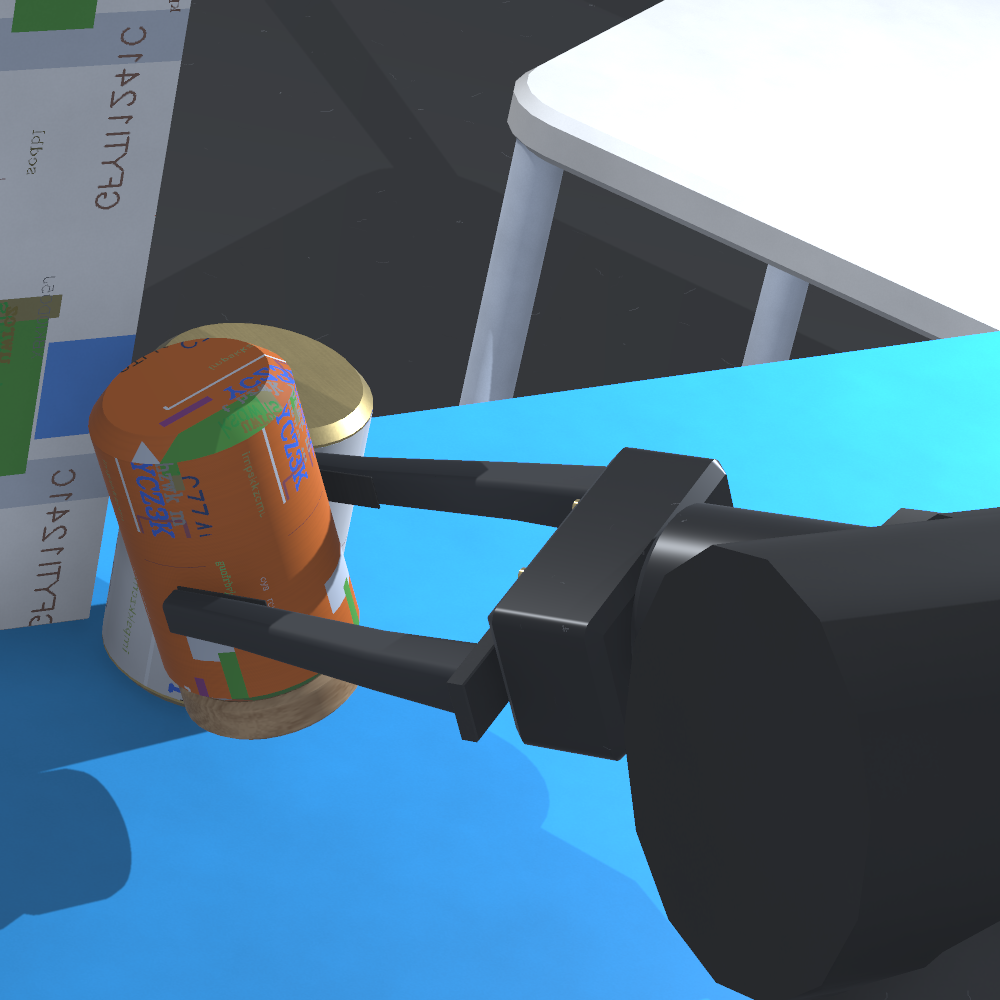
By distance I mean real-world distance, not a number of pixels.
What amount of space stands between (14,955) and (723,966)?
35.8cm

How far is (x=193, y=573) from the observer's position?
121.5cm

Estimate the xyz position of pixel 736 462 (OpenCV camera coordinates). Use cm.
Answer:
(9.0, -1.4, 153.1)

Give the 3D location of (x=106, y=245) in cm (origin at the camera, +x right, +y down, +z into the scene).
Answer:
(-12.4, -8.0, 127.6)

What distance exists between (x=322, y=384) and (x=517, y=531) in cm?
17.8

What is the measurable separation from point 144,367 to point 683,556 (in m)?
0.192

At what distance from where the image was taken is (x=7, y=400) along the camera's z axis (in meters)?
1.291

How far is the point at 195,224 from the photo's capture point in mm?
2911

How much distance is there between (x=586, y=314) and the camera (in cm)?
290.9

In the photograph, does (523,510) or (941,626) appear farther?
(523,510)

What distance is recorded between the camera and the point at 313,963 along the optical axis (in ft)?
4.019

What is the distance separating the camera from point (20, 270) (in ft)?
4.151

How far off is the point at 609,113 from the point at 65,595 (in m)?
0.836

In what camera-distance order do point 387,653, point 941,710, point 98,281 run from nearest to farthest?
point 941,710 < point 387,653 < point 98,281

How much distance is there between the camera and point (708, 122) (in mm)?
2137

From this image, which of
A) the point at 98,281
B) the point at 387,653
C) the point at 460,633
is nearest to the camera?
the point at 387,653

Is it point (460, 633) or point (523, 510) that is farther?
point (460, 633)

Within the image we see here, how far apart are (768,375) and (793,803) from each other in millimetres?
735

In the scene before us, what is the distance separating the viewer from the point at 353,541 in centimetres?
143.2

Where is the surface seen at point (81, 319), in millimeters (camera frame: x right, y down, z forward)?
(-133, -57, 1287)

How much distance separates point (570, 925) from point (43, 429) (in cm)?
23.4

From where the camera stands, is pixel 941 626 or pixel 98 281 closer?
pixel 941 626

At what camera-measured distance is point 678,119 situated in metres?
2.133
